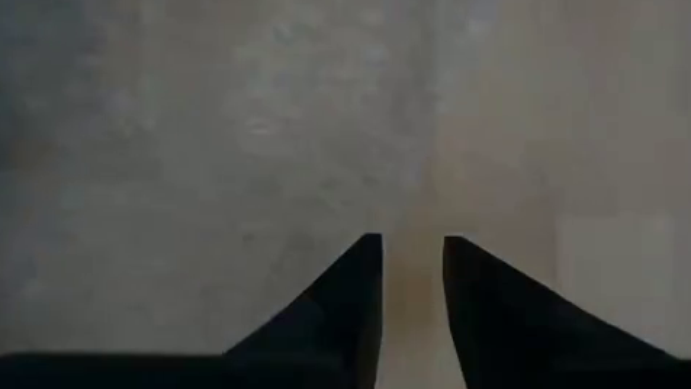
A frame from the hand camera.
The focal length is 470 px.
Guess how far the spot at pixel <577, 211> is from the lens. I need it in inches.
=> 6.0 in
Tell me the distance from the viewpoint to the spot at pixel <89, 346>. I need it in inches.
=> 5.1 in
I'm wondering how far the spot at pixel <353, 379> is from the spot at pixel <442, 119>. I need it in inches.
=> 4.0 in
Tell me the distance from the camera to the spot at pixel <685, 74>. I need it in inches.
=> 6.3 in
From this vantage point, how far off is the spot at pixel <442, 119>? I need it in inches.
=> 5.7 in
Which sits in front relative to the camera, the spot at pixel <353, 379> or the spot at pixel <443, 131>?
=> the spot at pixel <353, 379>
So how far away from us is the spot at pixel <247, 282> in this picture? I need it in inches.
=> 5.4 in
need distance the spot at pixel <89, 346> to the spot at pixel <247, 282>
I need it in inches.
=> 1.7 in
